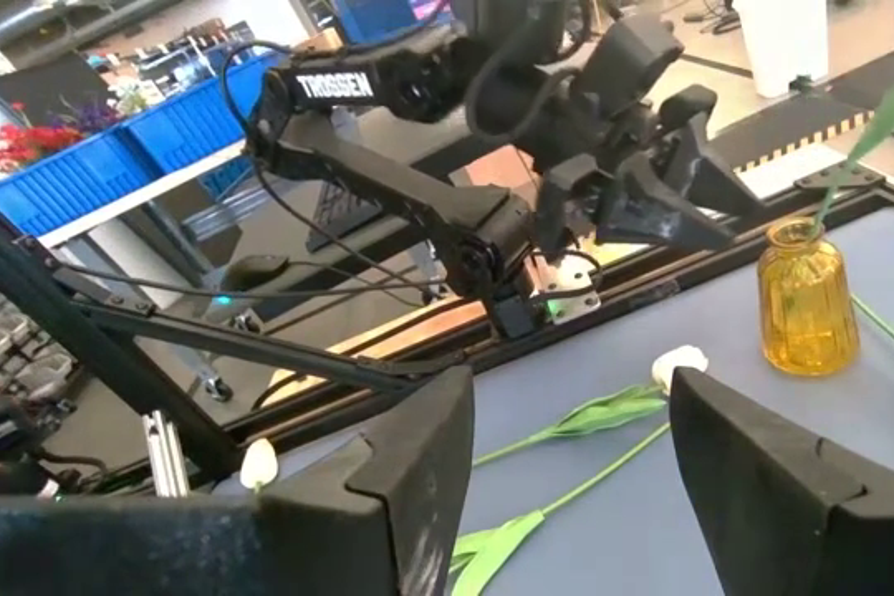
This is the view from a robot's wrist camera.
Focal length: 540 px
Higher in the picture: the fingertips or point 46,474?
The fingertips
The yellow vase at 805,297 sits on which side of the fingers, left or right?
Right
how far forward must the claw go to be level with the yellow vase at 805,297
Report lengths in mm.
246 mm
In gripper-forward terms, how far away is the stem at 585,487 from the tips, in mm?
222 mm
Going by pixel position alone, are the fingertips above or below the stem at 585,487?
Above
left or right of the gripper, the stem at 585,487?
Right
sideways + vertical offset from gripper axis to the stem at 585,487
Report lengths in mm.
Right by 33 mm; down by 207 mm
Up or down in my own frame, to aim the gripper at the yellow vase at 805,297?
Down
